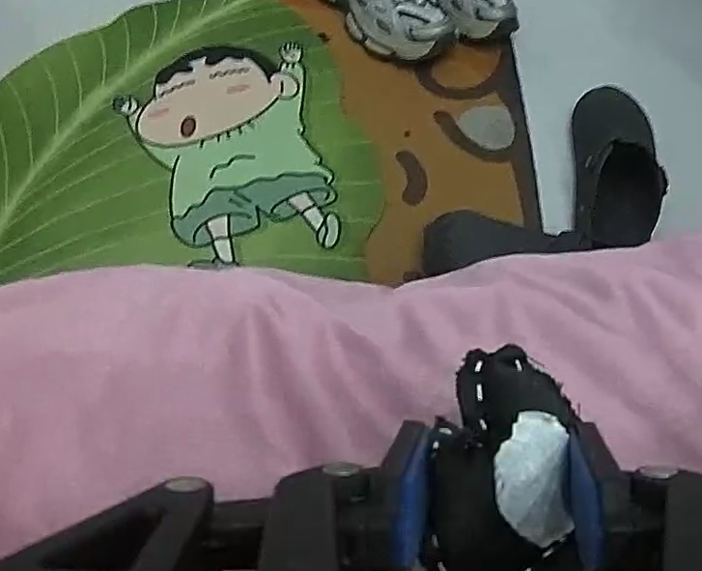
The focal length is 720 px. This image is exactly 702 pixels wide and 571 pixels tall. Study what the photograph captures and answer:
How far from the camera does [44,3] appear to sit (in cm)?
90.2

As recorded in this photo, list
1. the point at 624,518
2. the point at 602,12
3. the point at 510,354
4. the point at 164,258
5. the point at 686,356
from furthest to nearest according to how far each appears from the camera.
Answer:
1. the point at 602,12
2. the point at 164,258
3. the point at 686,356
4. the point at 510,354
5. the point at 624,518

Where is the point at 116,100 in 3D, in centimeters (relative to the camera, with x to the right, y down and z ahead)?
(-29.5, -21.9, 83.4)

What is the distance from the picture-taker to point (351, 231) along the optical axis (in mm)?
791

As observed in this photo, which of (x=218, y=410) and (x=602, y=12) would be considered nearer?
(x=218, y=410)

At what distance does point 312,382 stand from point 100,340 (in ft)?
0.23

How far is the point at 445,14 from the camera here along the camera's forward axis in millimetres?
880

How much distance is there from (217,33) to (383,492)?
88.8 cm

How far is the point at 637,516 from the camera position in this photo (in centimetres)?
9.7

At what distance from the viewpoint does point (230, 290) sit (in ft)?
0.80

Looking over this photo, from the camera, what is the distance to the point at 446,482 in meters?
0.14

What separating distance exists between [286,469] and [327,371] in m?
0.03

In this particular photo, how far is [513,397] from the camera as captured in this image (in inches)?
5.75

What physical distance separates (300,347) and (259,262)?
0.54 m

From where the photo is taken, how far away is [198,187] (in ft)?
2.60

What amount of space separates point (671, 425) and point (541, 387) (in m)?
0.10

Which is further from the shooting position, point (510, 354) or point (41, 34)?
point (41, 34)

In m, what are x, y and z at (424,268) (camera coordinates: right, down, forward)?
(0.079, -0.019, 0.779)

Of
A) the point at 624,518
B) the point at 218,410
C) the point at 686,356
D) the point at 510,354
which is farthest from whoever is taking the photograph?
the point at 686,356

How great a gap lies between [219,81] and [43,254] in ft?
1.00

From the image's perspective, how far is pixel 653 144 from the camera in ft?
2.78

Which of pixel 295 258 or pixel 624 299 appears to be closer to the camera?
pixel 624 299

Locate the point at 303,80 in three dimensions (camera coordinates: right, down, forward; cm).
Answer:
(-6.5, -25.4, 88.2)
